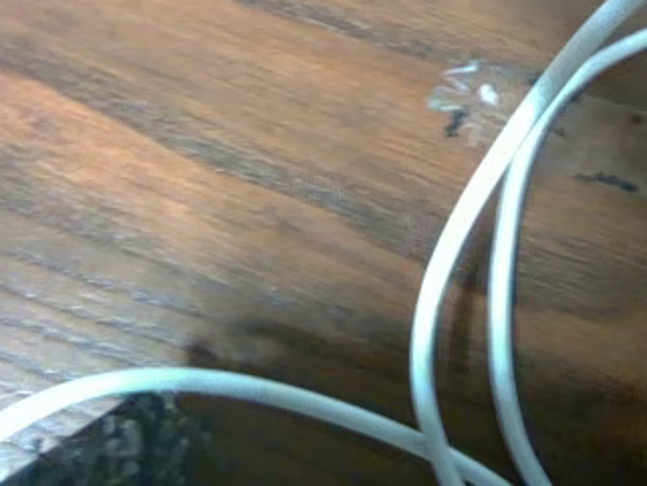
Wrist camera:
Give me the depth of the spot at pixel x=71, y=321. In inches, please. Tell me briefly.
The estimated depth of the spot at pixel x=71, y=321 from the camera is 4.3in.
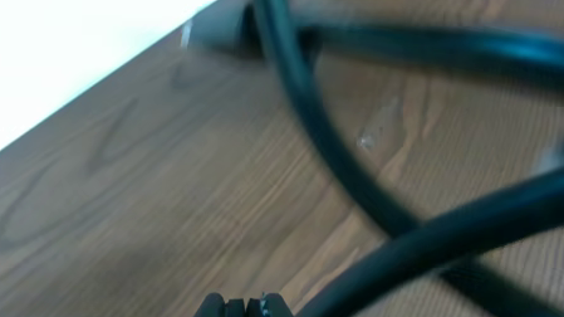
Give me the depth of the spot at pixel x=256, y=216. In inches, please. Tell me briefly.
The estimated depth of the spot at pixel x=256, y=216 from the camera is 13.0in.
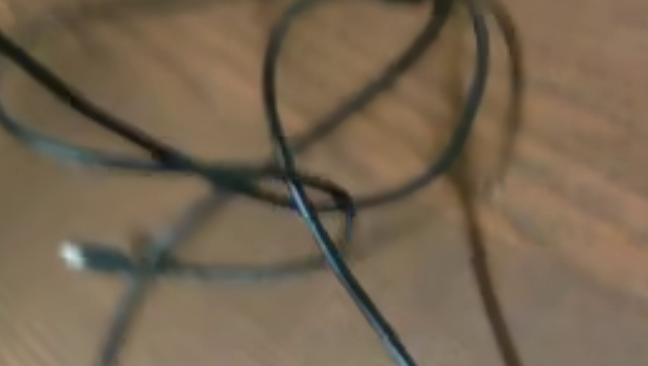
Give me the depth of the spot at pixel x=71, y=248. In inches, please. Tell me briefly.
The estimated depth of the spot at pixel x=71, y=248 from the camera is 15.7in.
